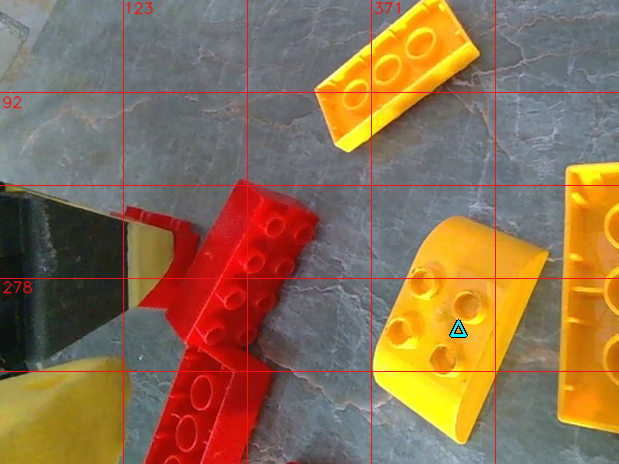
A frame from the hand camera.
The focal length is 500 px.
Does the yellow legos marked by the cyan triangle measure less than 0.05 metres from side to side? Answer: Yes.
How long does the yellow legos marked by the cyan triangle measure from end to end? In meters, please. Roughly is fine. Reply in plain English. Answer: 0.06 metres, roughly.
